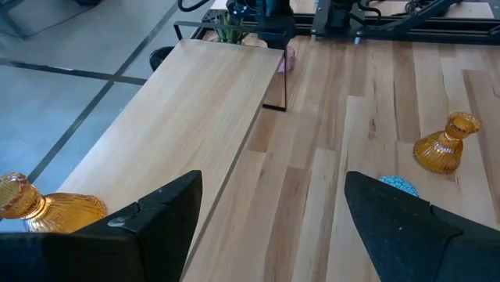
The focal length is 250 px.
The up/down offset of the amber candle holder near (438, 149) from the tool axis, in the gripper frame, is 92 millimetres down.
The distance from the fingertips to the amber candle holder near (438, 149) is 416 millimetres.
